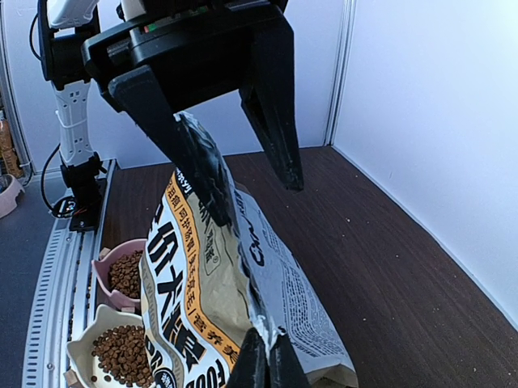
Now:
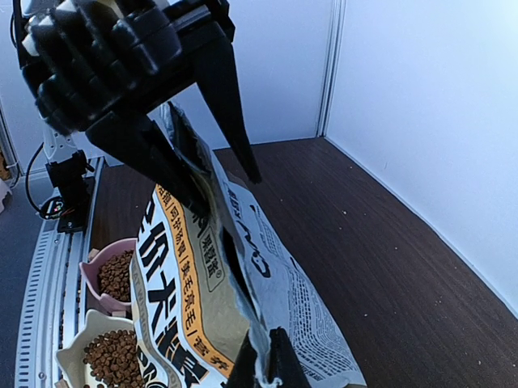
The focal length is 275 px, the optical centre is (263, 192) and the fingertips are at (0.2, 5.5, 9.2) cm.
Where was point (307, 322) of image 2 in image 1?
[305, 312]
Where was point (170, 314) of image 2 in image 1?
[176, 301]
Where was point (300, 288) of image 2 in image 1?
[296, 282]
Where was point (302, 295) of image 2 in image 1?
[298, 288]
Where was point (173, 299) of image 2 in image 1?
[180, 288]
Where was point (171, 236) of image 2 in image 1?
[180, 234]
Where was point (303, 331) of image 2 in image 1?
[300, 319]
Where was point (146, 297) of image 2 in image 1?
[156, 289]
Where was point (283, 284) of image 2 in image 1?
[277, 274]
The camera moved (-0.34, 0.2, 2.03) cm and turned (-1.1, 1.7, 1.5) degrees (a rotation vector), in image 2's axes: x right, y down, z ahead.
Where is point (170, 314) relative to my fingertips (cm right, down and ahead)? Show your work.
In image 1: (176, 301)
Lens distortion: too large to triangulate
Depth ≈ 15.3 cm
Right of the camera ≈ -5.8 cm
Down from the camera ≈ 7.7 cm
Offset = (right, down, depth) - fingertips = (-5.8, 7.7, 15.3) - (0.2, 5.5, 9.2) = (-6.0, 2.2, 6.1) cm
Between the fingers? no
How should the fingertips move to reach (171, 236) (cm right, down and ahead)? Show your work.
In image 1: (180, 234)
Lens distortion: small
Corrected for the turn = (180, 234) rotated by (1.1, -1.7, -1.5) degrees = (172, 231)
Shift in y = 231 - 236 = -5 px, too small to triangulate
Depth ≈ 19.2 cm
Right of the camera ≈ -6.7 cm
Down from the camera ≈ 3.2 cm
Offset = (right, down, depth) - fingertips = (-6.7, 3.2, 19.2) - (0.2, 5.5, 9.2) = (-6.9, -2.3, 10.0) cm
Between the fingers? no
